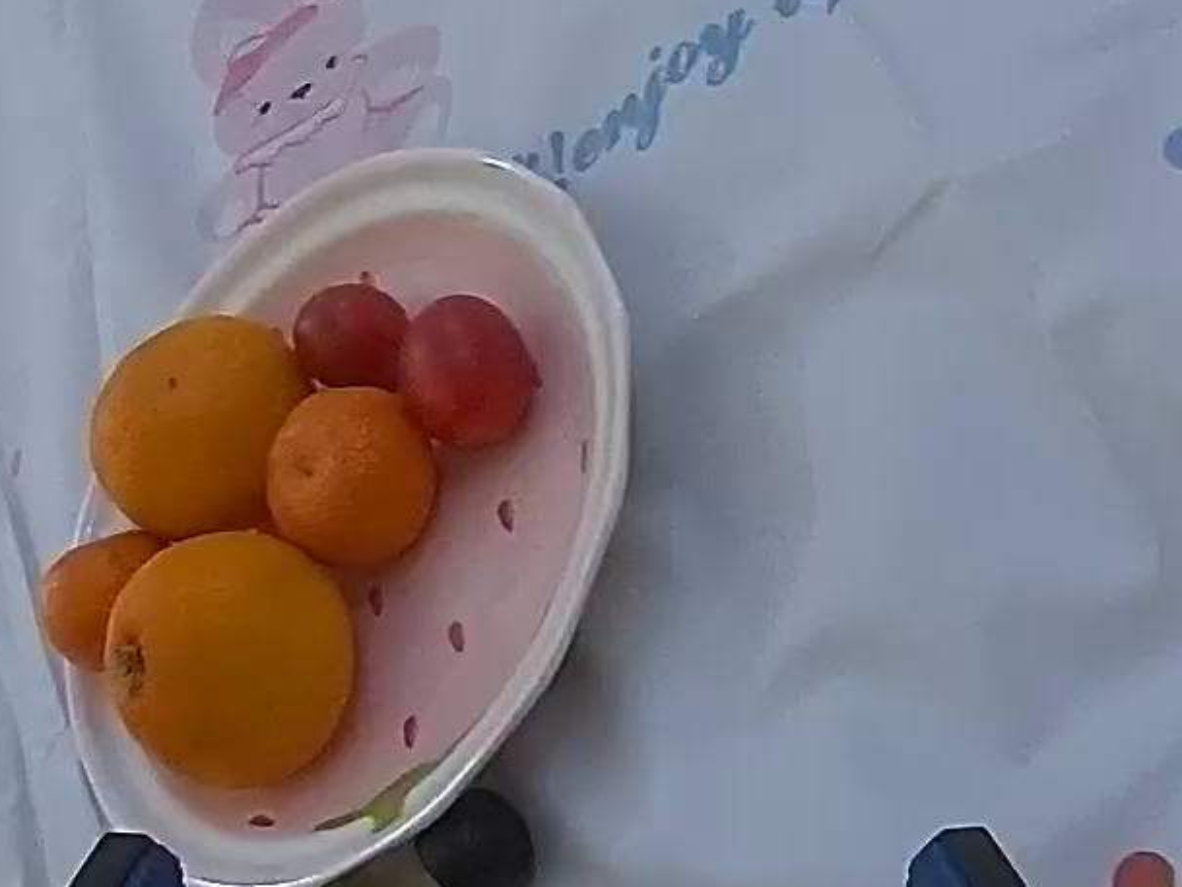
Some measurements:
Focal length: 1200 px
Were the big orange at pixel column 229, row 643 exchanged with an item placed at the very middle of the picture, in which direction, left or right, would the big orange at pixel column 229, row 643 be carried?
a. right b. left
a.
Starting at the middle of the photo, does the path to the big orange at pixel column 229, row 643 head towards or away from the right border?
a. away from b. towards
a.
